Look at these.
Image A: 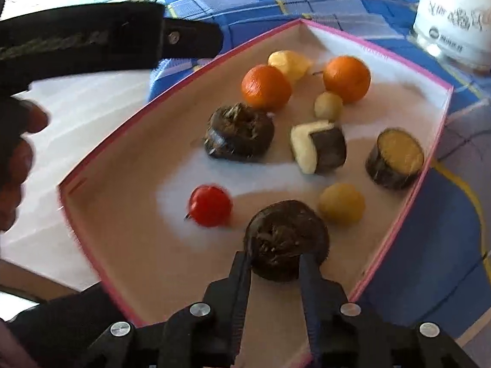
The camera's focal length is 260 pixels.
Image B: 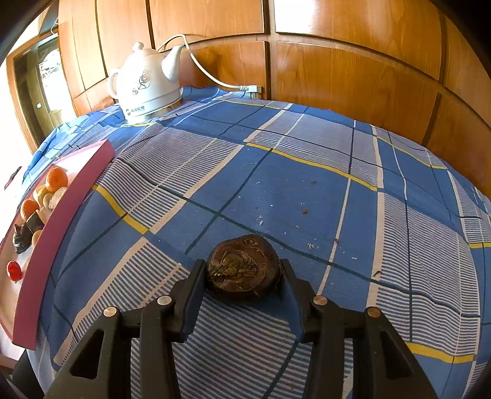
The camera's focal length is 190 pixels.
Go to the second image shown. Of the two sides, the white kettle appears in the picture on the left.
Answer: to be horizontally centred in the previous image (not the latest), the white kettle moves left.
